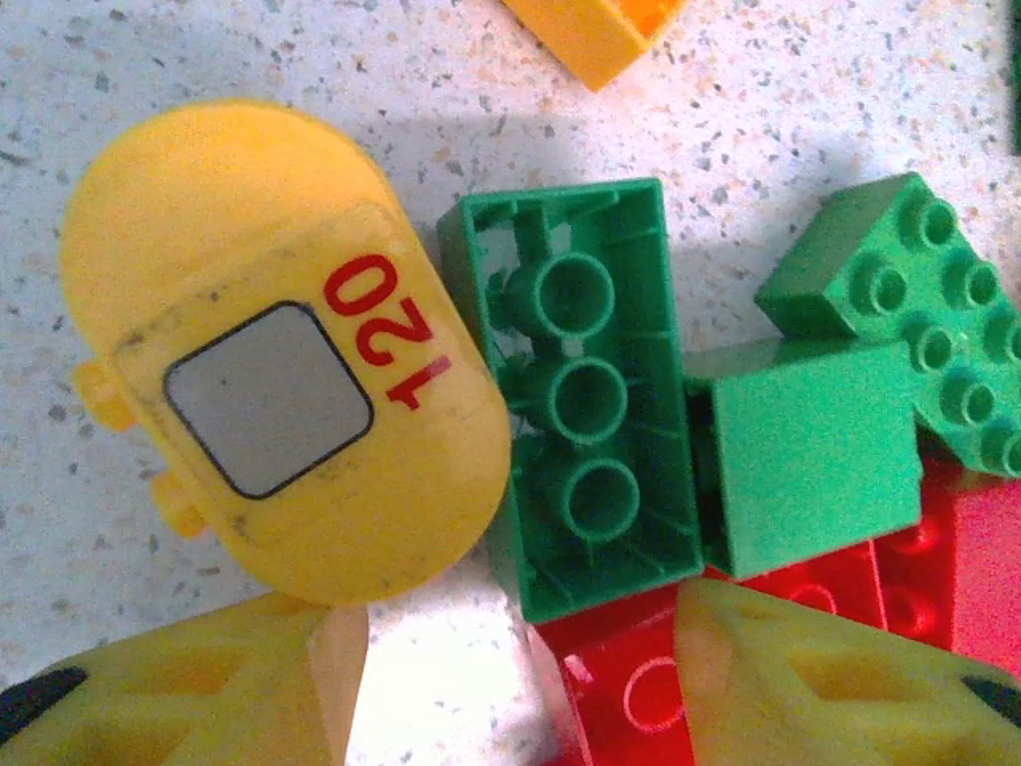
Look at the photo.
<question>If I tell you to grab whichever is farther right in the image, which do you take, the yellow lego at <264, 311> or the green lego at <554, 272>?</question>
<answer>the green lego</answer>
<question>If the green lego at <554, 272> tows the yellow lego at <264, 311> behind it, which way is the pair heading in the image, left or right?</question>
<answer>right</answer>
